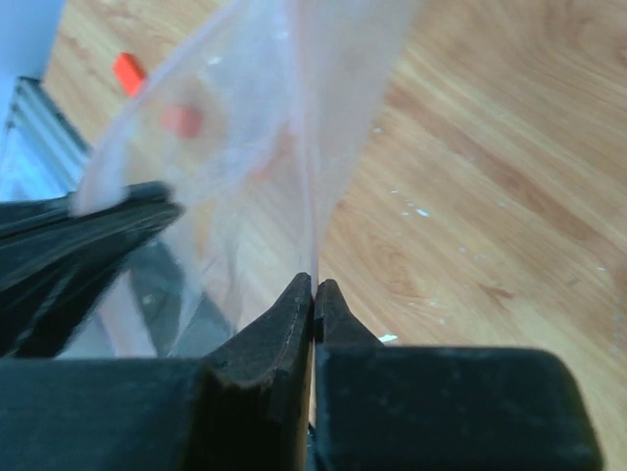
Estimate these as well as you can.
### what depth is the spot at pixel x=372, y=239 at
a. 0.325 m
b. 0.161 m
a

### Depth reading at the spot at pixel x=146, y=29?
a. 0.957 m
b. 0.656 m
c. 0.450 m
c

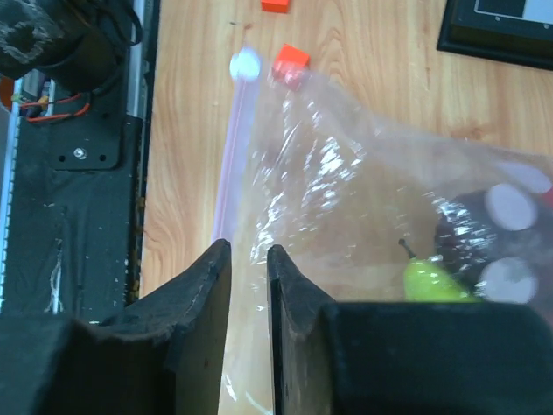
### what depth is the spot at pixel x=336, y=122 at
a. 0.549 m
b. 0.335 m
b

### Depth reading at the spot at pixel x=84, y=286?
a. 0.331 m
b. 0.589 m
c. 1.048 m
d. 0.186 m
a

